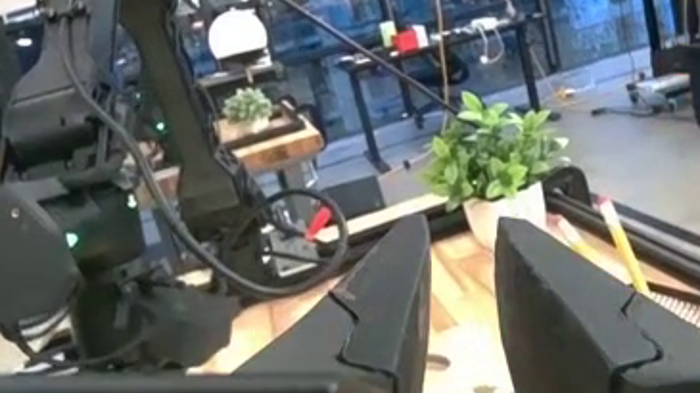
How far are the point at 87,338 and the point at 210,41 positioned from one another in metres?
1.93

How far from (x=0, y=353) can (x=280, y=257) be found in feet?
0.98

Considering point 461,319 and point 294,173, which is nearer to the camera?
point 461,319

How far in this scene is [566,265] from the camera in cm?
8.4

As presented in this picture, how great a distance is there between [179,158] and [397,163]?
360.8 centimetres

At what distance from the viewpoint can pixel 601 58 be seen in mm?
4647

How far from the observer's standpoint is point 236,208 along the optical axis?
0.70 meters

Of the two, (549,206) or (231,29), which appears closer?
(549,206)

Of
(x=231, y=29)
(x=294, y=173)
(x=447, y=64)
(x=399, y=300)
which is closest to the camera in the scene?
(x=399, y=300)

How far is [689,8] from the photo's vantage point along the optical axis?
3433mm

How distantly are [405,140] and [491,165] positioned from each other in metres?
4.24

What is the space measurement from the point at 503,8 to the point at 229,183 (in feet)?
14.07

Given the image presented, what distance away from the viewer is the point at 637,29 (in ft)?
15.14

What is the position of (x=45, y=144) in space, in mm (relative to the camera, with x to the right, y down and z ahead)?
(-199, -35, 430)

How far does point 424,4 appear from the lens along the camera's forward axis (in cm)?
457.8

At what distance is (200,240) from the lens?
713 millimetres

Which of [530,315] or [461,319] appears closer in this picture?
[530,315]

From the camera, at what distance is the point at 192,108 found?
661 mm

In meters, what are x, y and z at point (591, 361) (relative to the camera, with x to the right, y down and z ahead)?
(0.026, 0.018, 0.067)

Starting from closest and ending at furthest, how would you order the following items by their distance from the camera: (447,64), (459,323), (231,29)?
(459,323), (231,29), (447,64)

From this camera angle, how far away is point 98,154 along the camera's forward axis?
42.8 centimetres

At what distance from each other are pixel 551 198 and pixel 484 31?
3901mm

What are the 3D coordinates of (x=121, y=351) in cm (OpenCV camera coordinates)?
(-15.0, 10.2, 44.4)
